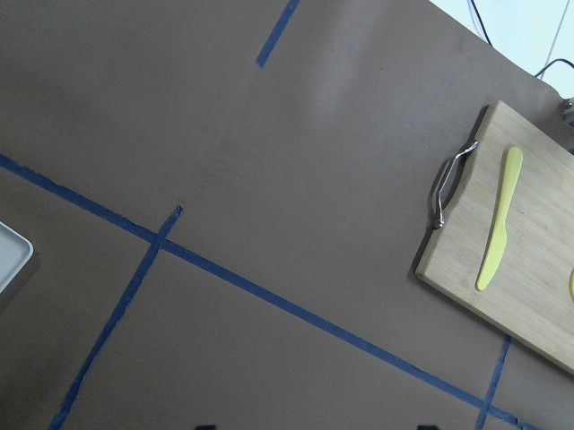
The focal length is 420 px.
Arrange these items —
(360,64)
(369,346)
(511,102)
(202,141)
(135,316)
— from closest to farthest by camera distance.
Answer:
(135,316) < (202,141) < (369,346) < (360,64) < (511,102)

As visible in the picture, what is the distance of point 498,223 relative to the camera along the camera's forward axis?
47.3 cm

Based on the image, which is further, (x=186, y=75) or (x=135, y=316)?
(x=186, y=75)

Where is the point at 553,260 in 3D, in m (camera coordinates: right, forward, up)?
(0.316, 0.494, -0.051)

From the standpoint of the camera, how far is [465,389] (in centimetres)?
45.9

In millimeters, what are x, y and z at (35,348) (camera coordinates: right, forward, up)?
(-211, 348, -110)

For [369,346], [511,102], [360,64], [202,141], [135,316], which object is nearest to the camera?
[135,316]

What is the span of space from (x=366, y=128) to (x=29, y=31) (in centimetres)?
33.6

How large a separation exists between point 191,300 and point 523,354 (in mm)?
386

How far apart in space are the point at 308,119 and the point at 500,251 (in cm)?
26.2

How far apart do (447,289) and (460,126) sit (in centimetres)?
19.3

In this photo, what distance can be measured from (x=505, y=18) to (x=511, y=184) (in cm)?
28.4

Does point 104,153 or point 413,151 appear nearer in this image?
point 104,153

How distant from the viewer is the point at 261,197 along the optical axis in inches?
16.37

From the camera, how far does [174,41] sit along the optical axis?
40.7cm

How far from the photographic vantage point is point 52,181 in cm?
36.5

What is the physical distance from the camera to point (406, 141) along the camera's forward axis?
0.470 m

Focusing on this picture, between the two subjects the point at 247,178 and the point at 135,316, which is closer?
the point at 135,316

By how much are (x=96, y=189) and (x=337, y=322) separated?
26.3cm

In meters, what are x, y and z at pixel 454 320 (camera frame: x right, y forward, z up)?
(0.185, 0.464, -0.115)

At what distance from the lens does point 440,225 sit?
1.504 ft

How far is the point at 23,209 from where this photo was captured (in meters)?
0.356

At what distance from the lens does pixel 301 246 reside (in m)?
0.422
